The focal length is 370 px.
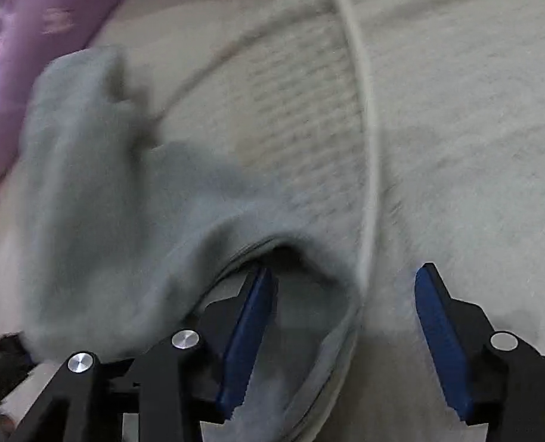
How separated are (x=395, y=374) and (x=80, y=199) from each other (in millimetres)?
156

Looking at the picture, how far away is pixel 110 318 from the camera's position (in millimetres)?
152

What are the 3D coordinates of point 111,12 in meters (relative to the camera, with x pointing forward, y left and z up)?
(0.302, 0.174, 0.200)

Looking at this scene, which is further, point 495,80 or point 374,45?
point 374,45

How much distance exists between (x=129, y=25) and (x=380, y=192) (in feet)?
0.90

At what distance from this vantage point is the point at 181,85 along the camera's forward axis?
8.41 inches

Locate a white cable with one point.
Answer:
(366, 80)

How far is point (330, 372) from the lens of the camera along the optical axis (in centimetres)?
12.4

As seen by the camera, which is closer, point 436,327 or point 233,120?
point 436,327

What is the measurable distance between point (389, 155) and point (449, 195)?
2.8 centimetres

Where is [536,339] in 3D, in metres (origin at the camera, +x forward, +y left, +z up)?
(0.095, -0.085, -0.043)

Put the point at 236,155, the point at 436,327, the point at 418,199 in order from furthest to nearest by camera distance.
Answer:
the point at 236,155 > the point at 418,199 > the point at 436,327

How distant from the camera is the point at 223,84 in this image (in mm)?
190

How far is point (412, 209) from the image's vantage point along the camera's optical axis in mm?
126

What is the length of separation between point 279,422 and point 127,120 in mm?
161

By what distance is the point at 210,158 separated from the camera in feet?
0.56

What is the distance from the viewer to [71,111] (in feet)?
0.57

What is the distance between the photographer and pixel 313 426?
0.13 meters
